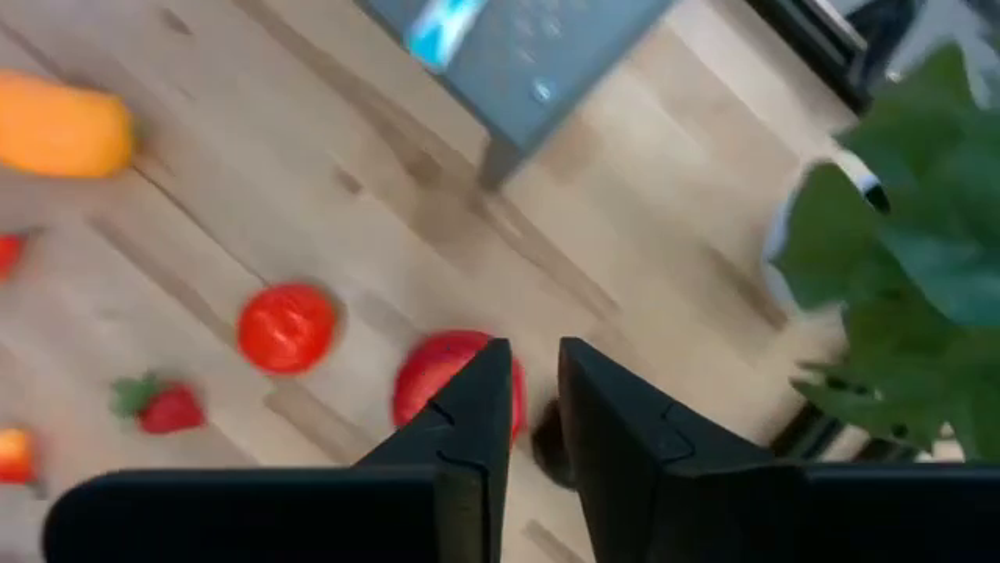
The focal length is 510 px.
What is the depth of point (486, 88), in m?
0.198
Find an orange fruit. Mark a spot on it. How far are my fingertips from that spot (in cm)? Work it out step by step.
Where the fingertips would meet: pixel (546, 366), depth ≈ 10.9 cm
Orange fruit: pixel (67, 139), depth ≈ 27.5 cm
Ahead = object depth - fingertip depth = 27.5 - 10.9 = 16.6 cm
Right of the fingertips ≈ -24.5 cm
Down from the fingertips ≈ -9.5 cm
Straight-line distance = sqrt(ahead^2 + right^2 + down^2) = sqrt(16.6^2 + (-24.5)^2 + (-9.5)^2) = 31.1 cm
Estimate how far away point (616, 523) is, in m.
0.072
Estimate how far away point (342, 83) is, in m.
0.324
